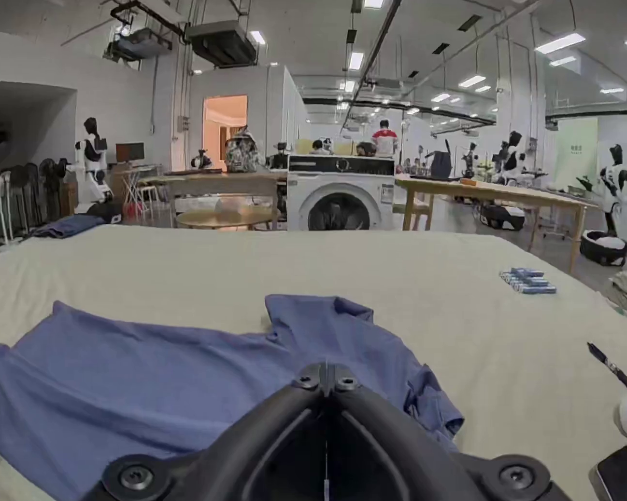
how far away is pixel (202, 365) from the camera in this shot
Options: 67 cm | 34 cm
34 cm
Depth reading at pixel (141, 437)?
Options: 46 cm | 22 cm | 97 cm
22 cm
Report the depth value at pixel (494, 266).
Options: 39 cm | 69 cm
69 cm
Is it pixel (163, 74) or pixel (214, 117) that's farther from the camera?
Options: pixel (214, 117) | pixel (163, 74)
pixel (214, 117)
